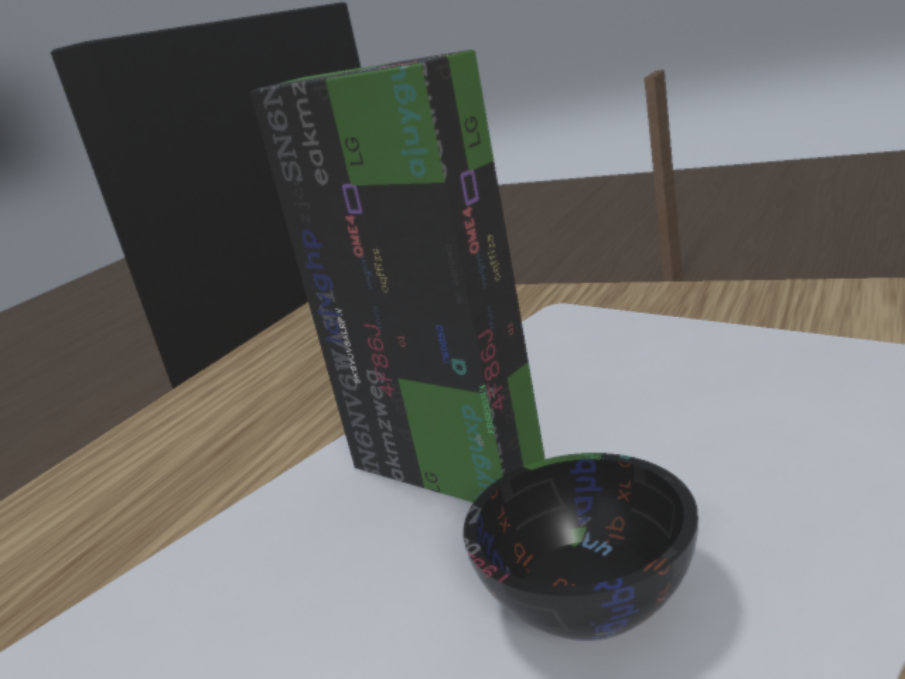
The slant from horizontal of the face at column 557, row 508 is 63 degrees.
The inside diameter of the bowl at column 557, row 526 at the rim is 73 millimetres.
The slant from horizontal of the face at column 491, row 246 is 90 degrees.
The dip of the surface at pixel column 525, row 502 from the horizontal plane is 72 degrees.
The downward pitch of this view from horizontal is 22 degrees.
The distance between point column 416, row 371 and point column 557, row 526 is 89 millimetres.
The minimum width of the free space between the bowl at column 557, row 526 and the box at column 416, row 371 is 20 millimetres.
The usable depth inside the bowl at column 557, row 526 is 30 millimetres.
